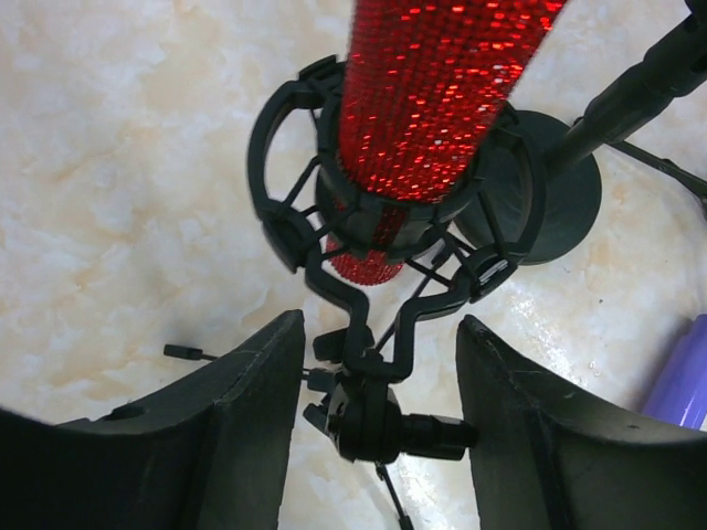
which nearer pixel 605,358 or pixel 431,51 - Pixel 431,51.
line length pixel 371,144 to pixel 17,295 - 29.6 cm.
depth offset pixel 541,317 relative to pixel 529,441 - 24.7 cm.
depth to pixel 514,95 - 34.7 cm.
measured depth of pixel 371,144 - 11.8 cm.
measured distance pixel 431,51 to pixel 541,317 - 27.1 cm.
camera range to pixel 17,295 - 31.2 cm.
